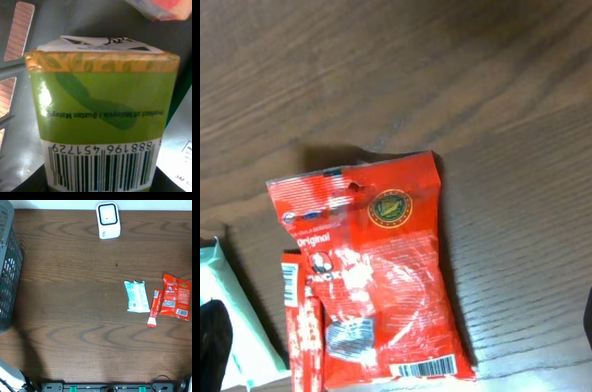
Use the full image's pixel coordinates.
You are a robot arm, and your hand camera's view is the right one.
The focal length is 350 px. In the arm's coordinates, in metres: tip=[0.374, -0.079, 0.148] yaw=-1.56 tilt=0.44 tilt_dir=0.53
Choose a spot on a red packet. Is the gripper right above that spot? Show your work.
Red packet: at (374, 273)
Where the gripper would land: (450, 233)
Error right in the picture ~ -0.044 m
Error up in the picture ~ -0.023 m
Picture right, in the arm's axes = (cos(yaw), sin(yaw)) = (cos(-1.56), sin(-1.56)) = (0.011, -1.000)
Picture up, in the arm's axes = (-sin(yaw), cos(yaw)) = (1.000, 0.011)
Move = error right * picture right + error up * picture up = -0.044 * (0.011, -1.000) + (-0.023) * (1.000, 0.011) = (-0.023, 0.044) m
Target = tip + move = (0.374, -0.079) + (-0.023, 0.044) = (0.351, -0.035) m
Distance to move = sqrt((-0.023)**2 + 0.044**2) = 0.050 m
Lined up (within 0.02 m)? 0.050 >= 0.02, so no
